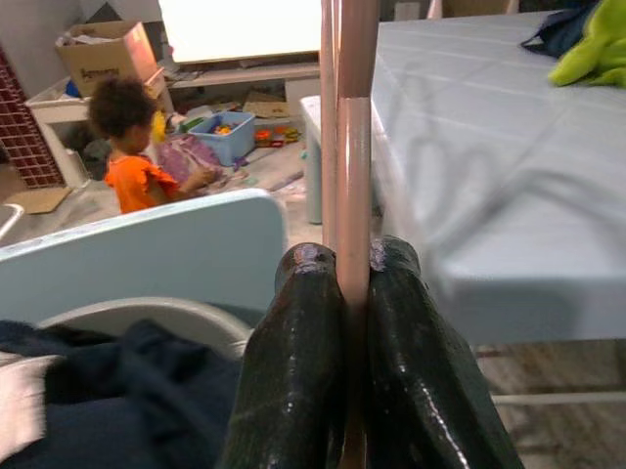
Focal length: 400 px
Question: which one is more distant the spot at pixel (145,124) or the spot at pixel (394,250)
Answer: The spot at pixel (145,124) is the farther one.

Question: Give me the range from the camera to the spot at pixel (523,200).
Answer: I'd say 0.194 m.

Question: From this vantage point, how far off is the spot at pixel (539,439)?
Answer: It's roughly 0.831 m from the lens.

